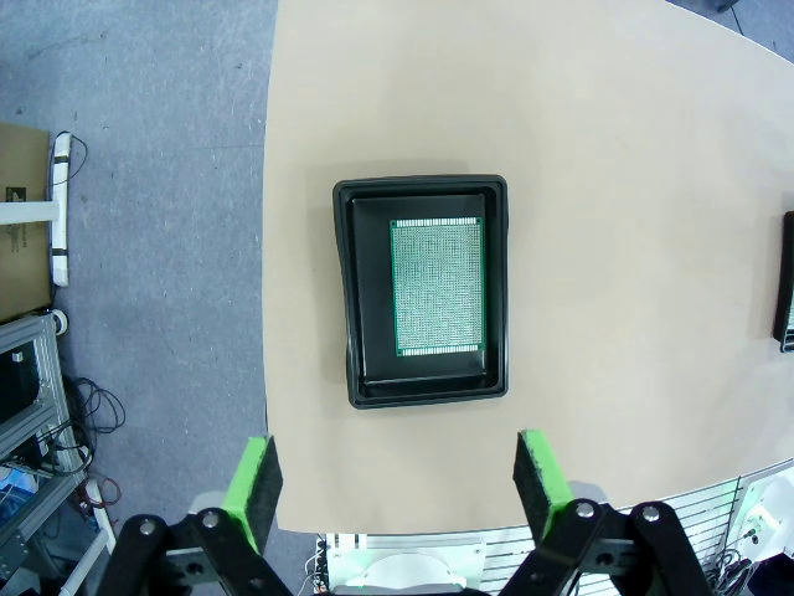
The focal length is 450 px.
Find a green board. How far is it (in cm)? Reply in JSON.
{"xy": [437, 286], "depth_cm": 38.7}
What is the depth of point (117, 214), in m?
1.164
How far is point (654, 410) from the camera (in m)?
0.437
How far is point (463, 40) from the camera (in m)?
0.349
